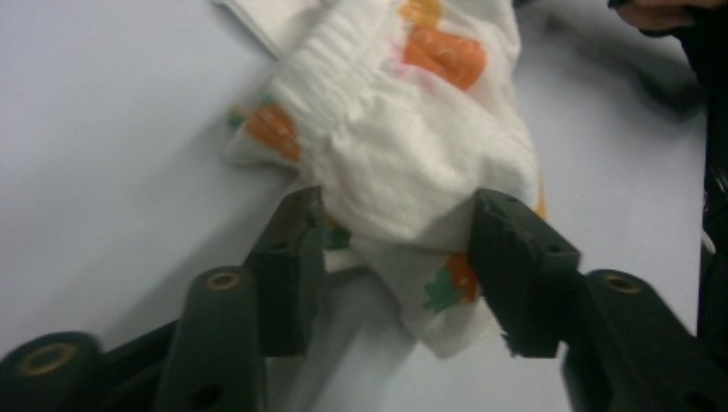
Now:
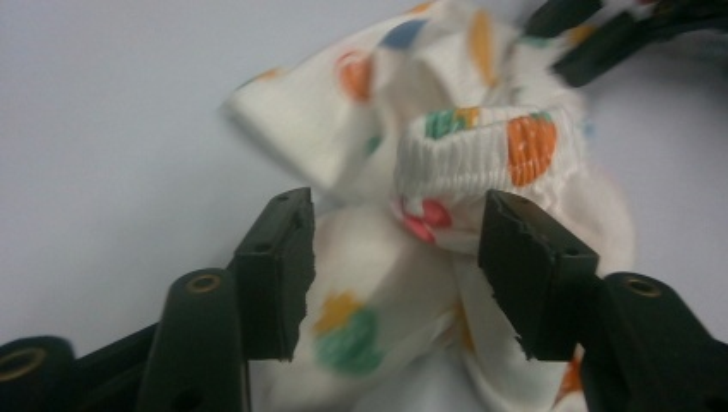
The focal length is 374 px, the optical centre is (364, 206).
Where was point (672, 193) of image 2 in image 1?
[603, 150]
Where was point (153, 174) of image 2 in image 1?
[115, 28]
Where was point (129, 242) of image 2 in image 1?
[83, 89]
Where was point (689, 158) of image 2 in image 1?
[619, 126]
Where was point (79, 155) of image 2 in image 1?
out of view
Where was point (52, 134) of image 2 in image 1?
out of view
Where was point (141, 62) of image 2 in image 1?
out of view
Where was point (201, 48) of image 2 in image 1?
out of view
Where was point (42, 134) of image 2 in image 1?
out of view
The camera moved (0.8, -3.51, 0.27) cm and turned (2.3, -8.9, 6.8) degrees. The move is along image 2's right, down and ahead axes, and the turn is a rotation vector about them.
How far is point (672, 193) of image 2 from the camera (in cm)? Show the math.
Same point in image 1: (603, 150)
Lens distortion: small
With the camera's turn undone = (603, 150) rotated by (-2.3, 8.9, -6.8) degrees = (683, 125)
Parallax in y = 125 - 193 = -68 px
Pixels from centre = 125 - 206 = -81 px
Depth = (focal length * move down - pixels from centre * move ahead) / parallax = (374 * (-3.51) - (-81) * 0.27) / (-68) = (-1312.74 - (-21.87)) / (-68) = -1290.87 / (-68) = 19.0 cm
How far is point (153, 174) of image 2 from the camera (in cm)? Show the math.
Same point in image 1: (115, 28)
Lens distortion: small
With the camera's turn undone = (115, 28) rotated by (-2.3, 8.9, -6.8) degrees = (179, 85)
Parallax in y = 85 - 174 = -89 px
Pixels from centre = 85 - 206 = -121 px
Depth = (focal length * move down - pixels from centre * move ahead) / parallax = (374 * (-3.51) - (-121) * 0.27) / (-89) = (-1312.74 - (-32.67)) / (-89) = -1280.07 / (-89) = 14.4 cm
